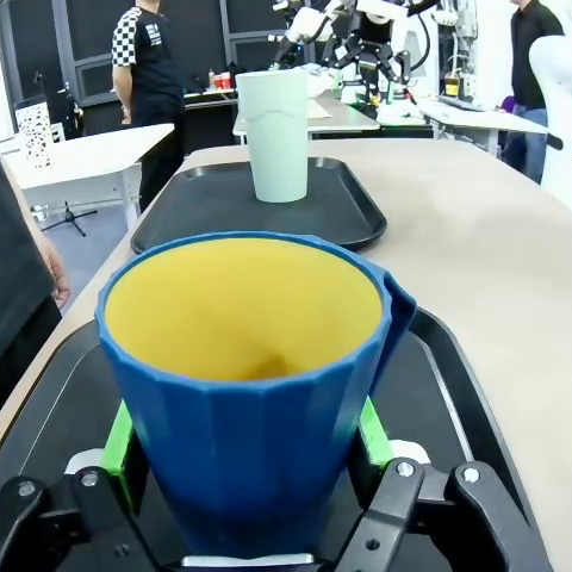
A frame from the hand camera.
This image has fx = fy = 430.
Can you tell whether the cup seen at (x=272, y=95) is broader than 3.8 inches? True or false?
False.
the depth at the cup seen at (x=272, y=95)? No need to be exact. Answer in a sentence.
Looking through the camera, the cup seen at (x=272, y=95) is about 0.46 meters away.
